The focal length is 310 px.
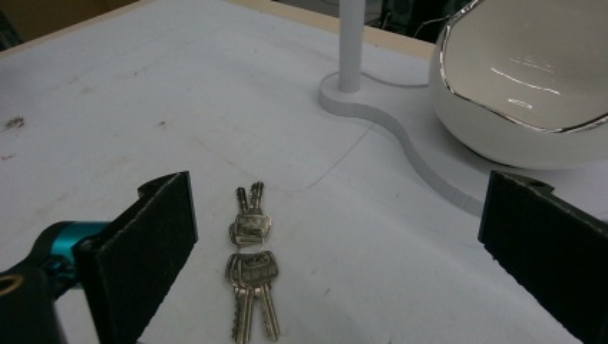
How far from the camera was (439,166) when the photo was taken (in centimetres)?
22.8

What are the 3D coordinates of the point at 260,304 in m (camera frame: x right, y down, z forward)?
(-0.025, 0.078, 0.182)

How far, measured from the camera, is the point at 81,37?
1.462 feet

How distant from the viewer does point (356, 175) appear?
243 millimetres

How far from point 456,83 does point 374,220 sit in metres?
0.126

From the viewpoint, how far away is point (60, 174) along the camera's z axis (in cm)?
26.3

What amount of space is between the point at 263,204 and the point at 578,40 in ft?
0.815

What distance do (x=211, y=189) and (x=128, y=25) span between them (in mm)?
379

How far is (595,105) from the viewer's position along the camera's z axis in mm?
215

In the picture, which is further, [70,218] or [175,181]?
[70,218]

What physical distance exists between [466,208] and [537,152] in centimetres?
5.6

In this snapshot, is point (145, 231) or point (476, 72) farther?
point (476, 72)

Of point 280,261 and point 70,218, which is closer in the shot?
point 280,261

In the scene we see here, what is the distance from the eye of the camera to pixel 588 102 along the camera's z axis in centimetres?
21.9

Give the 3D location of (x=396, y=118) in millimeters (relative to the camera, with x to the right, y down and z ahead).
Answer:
(79, -45, 264)

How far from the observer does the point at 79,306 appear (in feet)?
0.615

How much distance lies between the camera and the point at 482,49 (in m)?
0.240
